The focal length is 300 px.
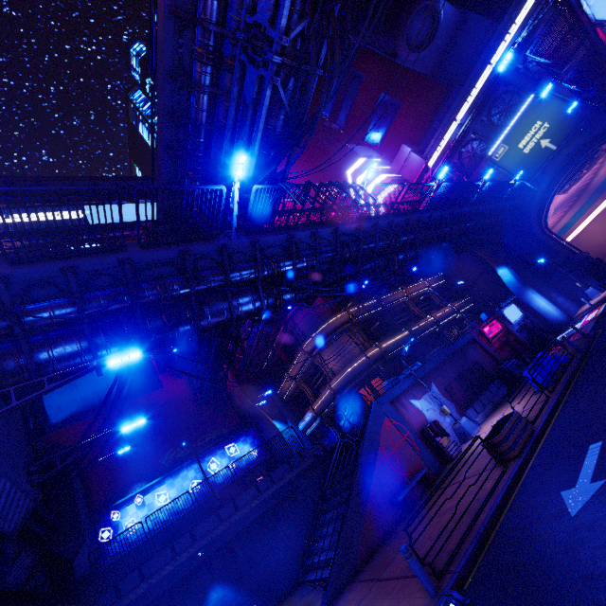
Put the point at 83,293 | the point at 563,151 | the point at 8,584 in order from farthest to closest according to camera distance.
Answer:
1. the point at 563,151
2. the point at 8,584
3. the point at 83,293

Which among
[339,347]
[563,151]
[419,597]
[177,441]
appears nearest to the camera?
[419,597]

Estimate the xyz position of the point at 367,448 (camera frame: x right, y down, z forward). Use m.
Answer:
(3.28, 7.35, 15.32)

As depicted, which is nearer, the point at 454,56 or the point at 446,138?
the point at 446,138

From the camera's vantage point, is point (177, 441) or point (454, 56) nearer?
point (177, 441)

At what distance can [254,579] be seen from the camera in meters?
15.5

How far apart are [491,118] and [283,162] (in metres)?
41.6

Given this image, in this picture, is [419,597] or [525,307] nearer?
[419,597]

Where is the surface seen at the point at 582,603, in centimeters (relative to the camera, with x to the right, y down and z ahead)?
(430, 462, 465)

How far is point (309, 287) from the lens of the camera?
48.1ft

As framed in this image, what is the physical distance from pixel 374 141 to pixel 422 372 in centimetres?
5092

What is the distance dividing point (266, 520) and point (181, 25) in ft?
77.9

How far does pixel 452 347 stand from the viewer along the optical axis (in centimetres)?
2308

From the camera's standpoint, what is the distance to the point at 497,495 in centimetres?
909

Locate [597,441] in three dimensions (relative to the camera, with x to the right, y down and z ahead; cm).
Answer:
(801, 377, 823)

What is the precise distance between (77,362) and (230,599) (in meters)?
14.0

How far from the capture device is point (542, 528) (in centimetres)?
678

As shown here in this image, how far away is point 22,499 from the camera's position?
27.7ft

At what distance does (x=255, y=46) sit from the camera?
1116cm

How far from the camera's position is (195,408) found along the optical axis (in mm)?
27266

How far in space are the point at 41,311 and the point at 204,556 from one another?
14.5 m

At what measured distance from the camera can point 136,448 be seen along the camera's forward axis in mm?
23766

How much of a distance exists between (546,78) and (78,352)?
44945mm
